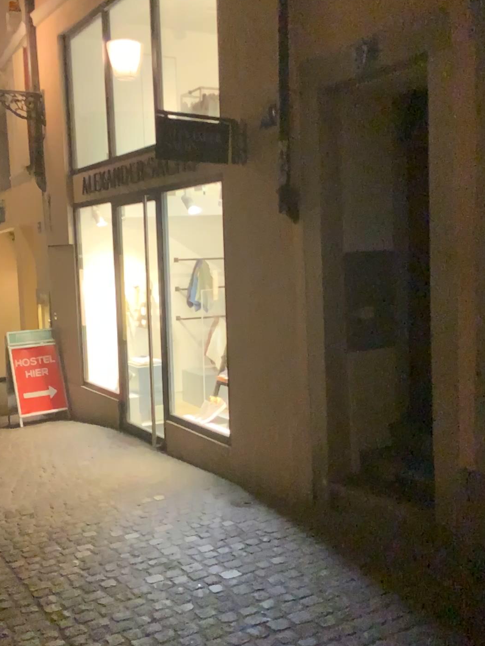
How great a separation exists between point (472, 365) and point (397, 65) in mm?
1718

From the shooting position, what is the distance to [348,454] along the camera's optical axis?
4.94m

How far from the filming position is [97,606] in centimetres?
368

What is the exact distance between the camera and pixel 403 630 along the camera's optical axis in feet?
10.6

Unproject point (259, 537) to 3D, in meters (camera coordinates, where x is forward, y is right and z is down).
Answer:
(4.52, 0.10, 1.31)

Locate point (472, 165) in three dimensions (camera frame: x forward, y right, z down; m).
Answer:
(3.63, 1.13, -0.78)

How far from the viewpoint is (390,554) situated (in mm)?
4080

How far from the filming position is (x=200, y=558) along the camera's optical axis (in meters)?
4.25

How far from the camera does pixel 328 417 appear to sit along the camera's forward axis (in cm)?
487

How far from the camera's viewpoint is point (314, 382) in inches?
193

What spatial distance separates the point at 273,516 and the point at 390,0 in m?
3.24

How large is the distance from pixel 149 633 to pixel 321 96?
10.7 ft

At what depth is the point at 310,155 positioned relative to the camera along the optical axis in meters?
4.73

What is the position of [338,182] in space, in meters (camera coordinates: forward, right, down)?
(4.76, 0.62, -0.91)

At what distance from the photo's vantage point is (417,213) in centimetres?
493
